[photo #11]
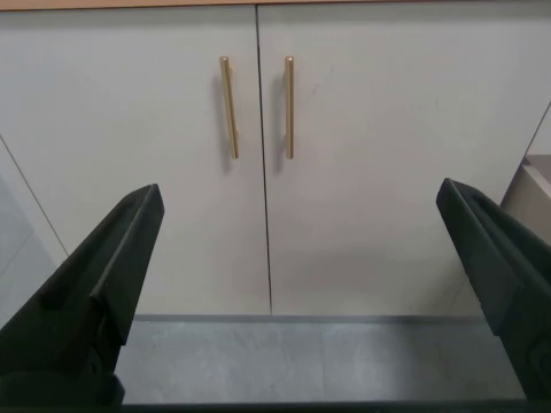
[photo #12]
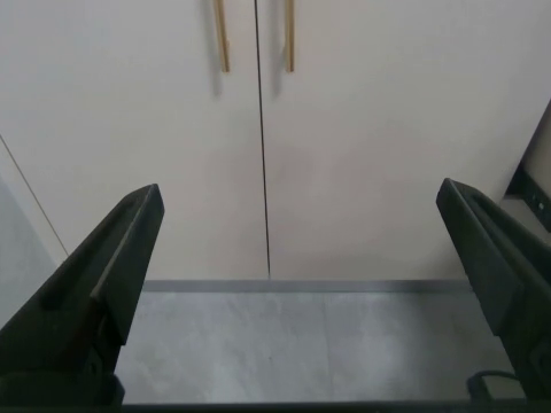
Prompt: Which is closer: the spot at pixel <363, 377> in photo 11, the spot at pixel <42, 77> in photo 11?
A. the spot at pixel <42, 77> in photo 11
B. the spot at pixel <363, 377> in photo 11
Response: A

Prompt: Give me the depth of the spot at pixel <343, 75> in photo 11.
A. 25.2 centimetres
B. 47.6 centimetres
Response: B

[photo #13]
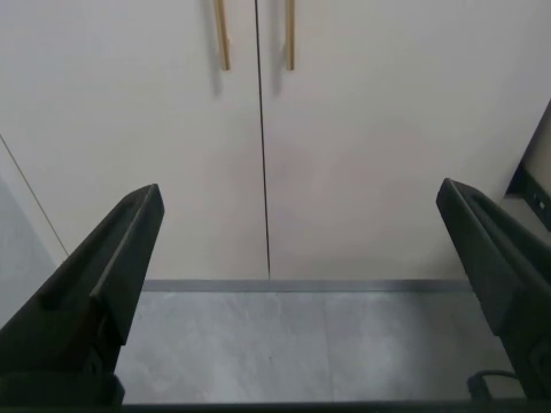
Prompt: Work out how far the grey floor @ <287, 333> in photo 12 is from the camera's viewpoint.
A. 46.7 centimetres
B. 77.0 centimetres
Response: B

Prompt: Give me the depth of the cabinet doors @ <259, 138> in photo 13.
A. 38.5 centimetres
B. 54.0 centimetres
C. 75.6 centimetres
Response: B

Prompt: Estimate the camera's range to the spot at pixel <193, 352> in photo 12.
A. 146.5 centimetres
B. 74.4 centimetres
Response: B

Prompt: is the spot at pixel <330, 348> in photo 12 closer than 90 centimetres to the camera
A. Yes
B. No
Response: A

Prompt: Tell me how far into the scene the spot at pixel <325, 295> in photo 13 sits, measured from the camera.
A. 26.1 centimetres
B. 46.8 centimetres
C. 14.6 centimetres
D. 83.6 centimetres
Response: D

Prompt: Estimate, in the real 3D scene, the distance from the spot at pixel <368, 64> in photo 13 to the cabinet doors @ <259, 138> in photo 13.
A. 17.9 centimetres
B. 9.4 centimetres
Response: A

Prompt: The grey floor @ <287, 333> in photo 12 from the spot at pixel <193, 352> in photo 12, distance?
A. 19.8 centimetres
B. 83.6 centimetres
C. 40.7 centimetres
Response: A

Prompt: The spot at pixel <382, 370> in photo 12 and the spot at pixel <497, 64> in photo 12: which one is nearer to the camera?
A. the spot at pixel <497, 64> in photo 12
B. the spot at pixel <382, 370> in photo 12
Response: A

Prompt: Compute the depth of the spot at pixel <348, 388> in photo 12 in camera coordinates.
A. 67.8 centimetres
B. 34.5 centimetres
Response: A

